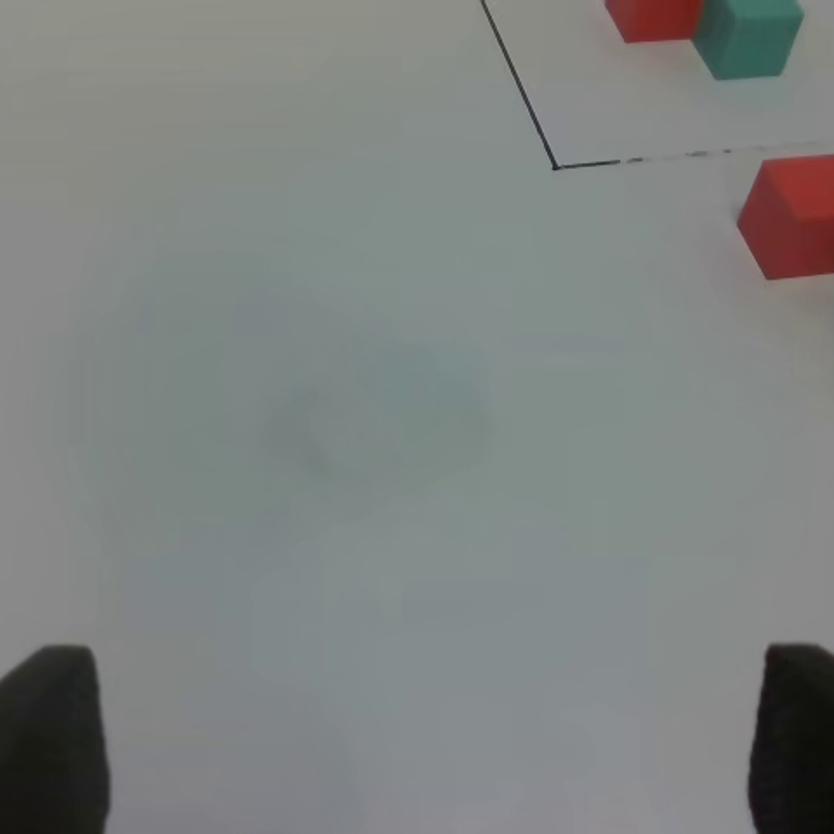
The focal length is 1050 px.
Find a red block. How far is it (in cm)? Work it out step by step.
Pixel: (808, 216)
Edge pixels: (802, 158), (814, 272)
Span in the image = √((814 − 802)² + (272 − 158)²) = 115 px
Actual span ≈ 5.3 cm
Distance from the camera = focal length × actual span / span in the image = 1050 × 5.3 / 115 = 48.4 cm
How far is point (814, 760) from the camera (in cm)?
10.8
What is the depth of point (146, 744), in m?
0.36
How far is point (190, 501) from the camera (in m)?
0.41
